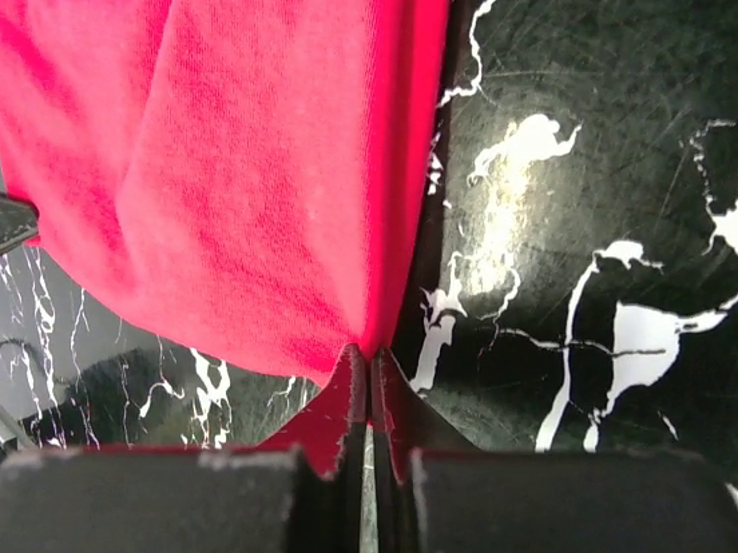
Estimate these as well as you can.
In this picture, how far from the camera is the spot at 543,353? ~12.1 cm.
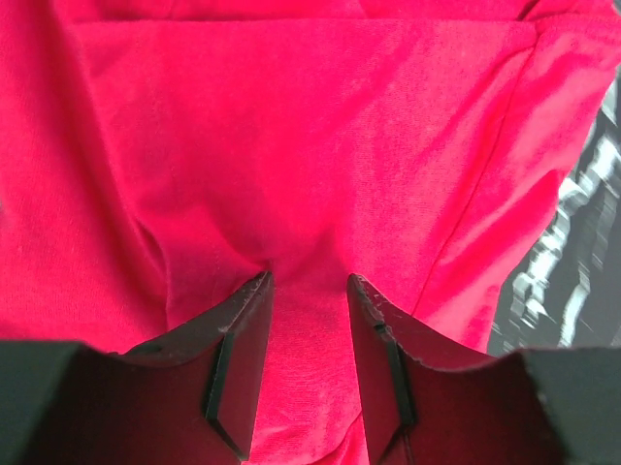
In this picture, how far from the camera is the spot at 220,355? ~7.7 cm.
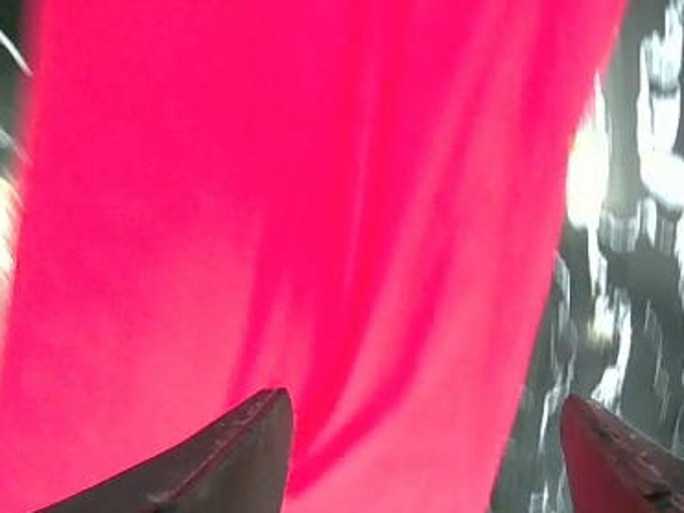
In this picture, how far from the camera is the spot at 238,69? ~27.4 cm.
